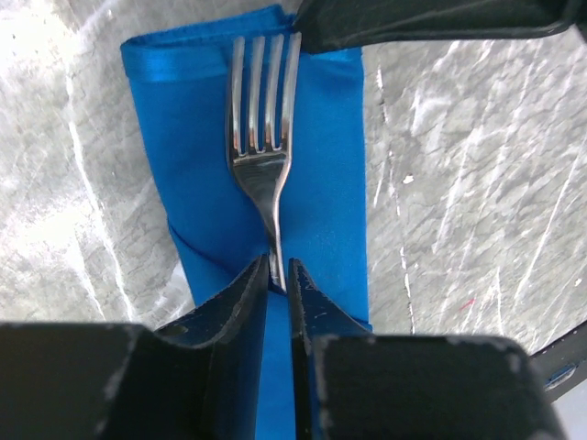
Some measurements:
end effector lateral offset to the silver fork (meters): 0.007 left
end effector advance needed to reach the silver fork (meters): 0.025
